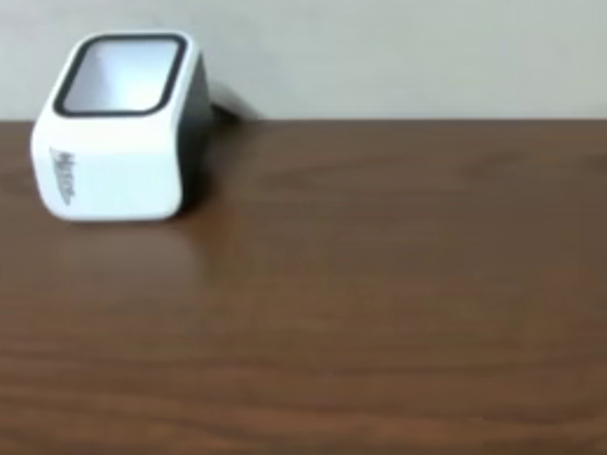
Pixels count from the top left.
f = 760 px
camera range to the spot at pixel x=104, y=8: 62 cm
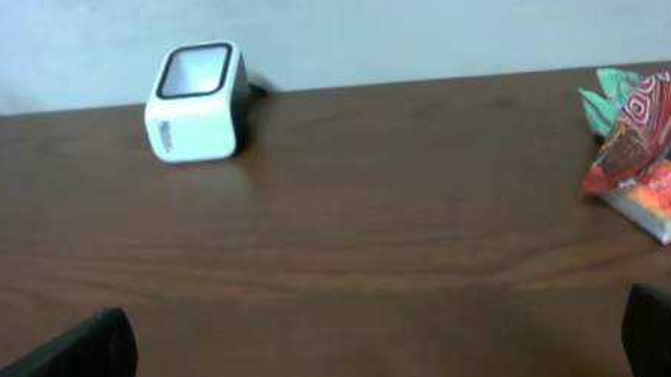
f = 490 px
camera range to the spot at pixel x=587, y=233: 34 cm
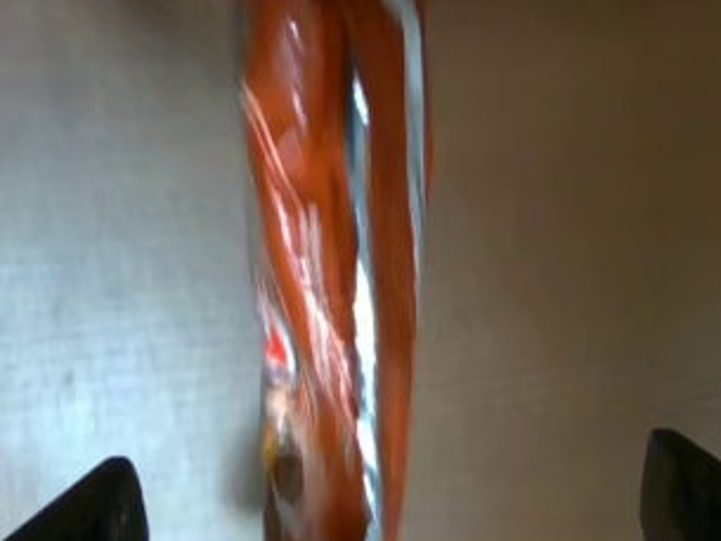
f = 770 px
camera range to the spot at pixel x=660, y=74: 19 cm
